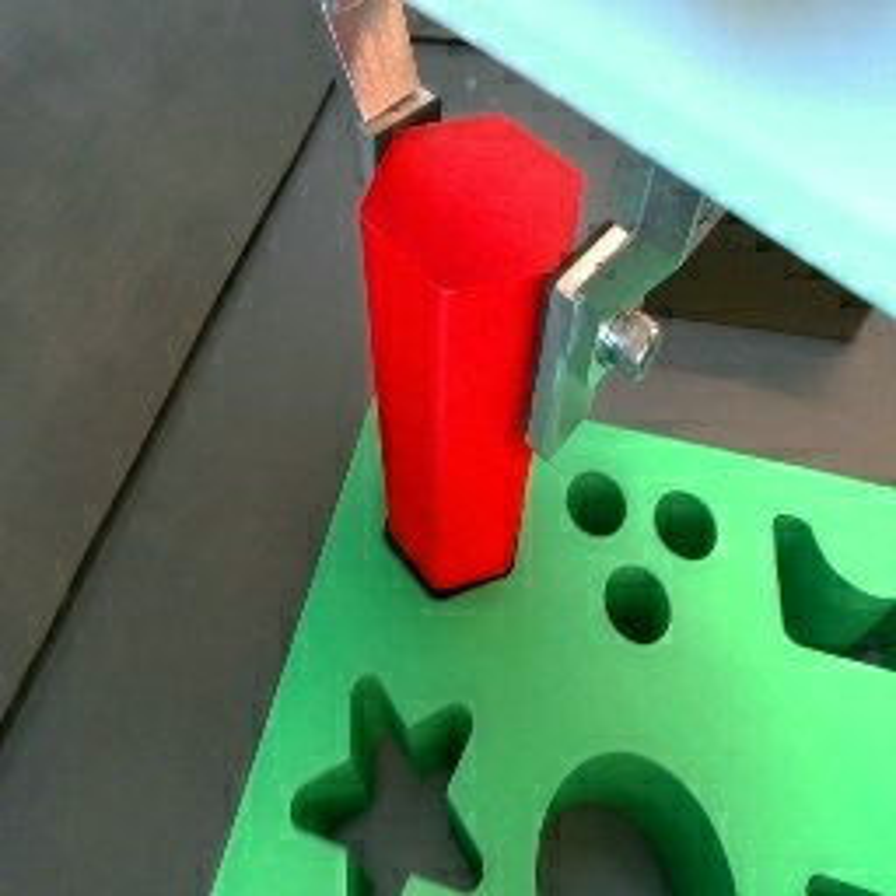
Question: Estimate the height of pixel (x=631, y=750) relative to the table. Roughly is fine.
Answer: 5 cm

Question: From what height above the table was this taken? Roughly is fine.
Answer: 22 cm

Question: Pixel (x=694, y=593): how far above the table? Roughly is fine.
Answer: 5 cm

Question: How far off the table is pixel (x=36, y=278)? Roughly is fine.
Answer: 6 cm

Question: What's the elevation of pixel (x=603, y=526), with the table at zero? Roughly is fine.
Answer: 3 cm

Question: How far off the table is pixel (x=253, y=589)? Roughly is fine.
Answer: 0 cm

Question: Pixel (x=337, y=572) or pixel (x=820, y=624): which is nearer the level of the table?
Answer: pixel (x=820, y=624)

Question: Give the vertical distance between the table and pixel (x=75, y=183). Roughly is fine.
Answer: 7 cm

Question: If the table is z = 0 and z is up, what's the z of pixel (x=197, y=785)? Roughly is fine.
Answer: 0 cm

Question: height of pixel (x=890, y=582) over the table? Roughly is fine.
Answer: 5 cm

